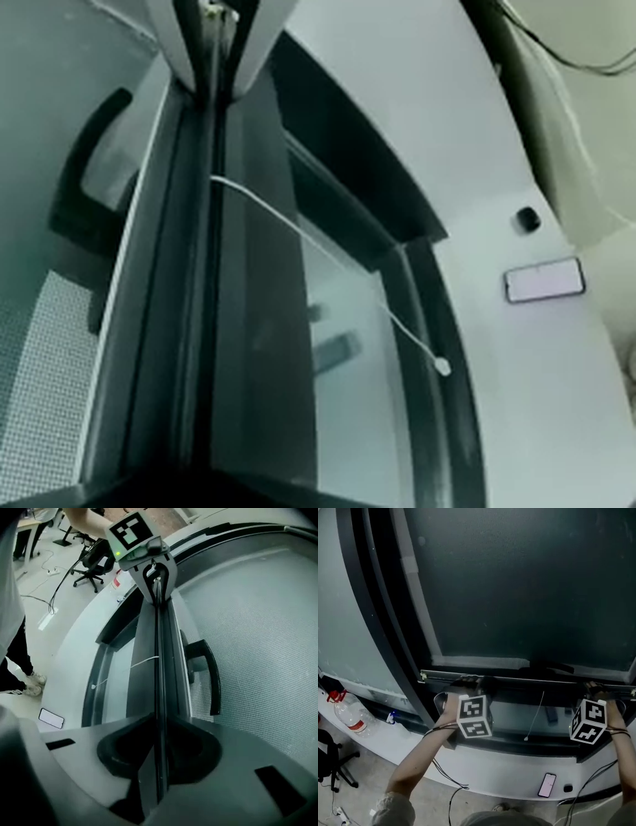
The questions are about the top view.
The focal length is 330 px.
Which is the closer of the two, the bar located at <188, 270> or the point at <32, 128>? the bar located at <188, 270>
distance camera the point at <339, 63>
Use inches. 22.4 inches
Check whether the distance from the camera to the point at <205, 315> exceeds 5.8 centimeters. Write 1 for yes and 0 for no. 1
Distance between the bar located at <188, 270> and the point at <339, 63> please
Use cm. 55.8 centimeters
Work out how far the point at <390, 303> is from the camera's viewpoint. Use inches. 33.9 inches
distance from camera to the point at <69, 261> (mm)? 154 millimeters
